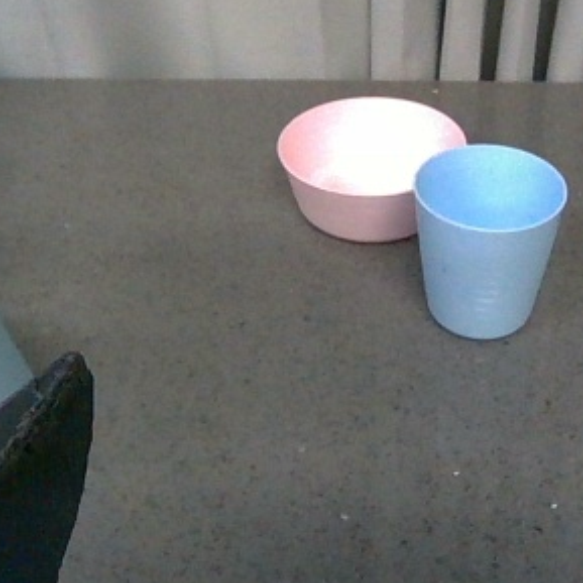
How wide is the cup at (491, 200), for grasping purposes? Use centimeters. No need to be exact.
Approx. 6 cm.
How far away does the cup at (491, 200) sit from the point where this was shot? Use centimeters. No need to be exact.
Approx. 44 cm.
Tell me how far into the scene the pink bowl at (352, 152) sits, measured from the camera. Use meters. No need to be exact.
Approx. 0.56 m.
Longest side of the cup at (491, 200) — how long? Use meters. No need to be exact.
Approx. 0.10 m.
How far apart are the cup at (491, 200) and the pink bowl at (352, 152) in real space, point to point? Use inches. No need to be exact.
Approx. 6 in.
